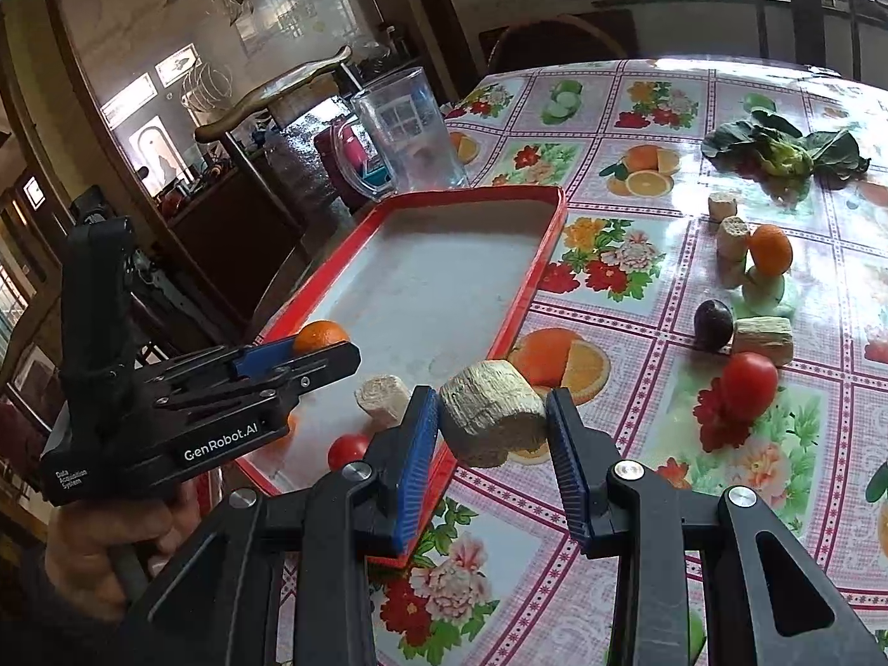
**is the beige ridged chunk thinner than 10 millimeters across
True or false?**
false

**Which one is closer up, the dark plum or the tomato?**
tomato

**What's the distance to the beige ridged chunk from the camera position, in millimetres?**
110

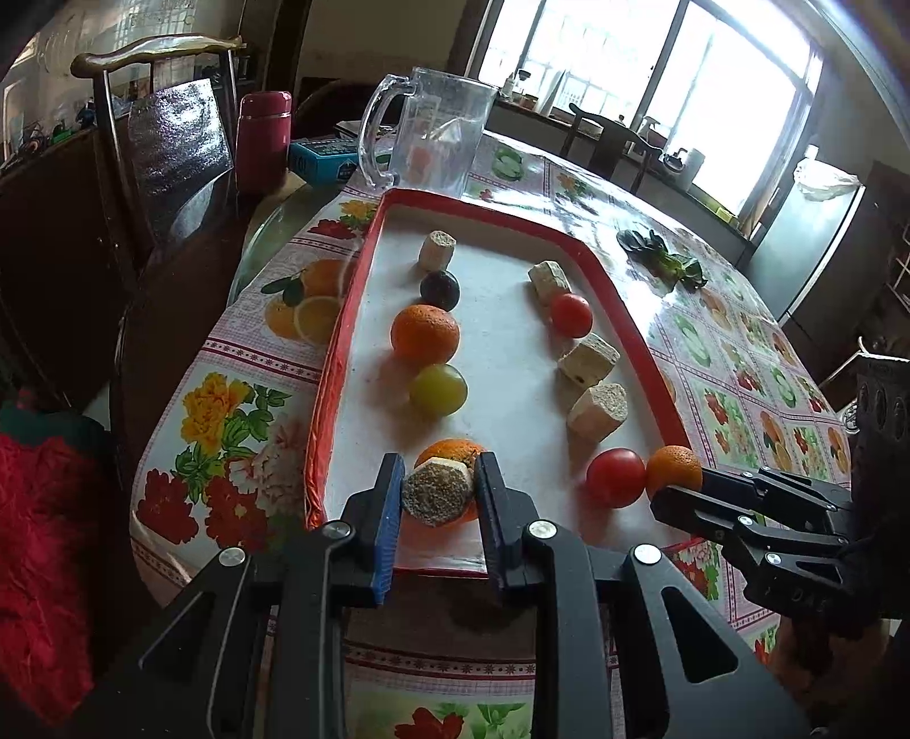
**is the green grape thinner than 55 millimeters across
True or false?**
true

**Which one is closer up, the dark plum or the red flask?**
dark plum

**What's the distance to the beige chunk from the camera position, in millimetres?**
112

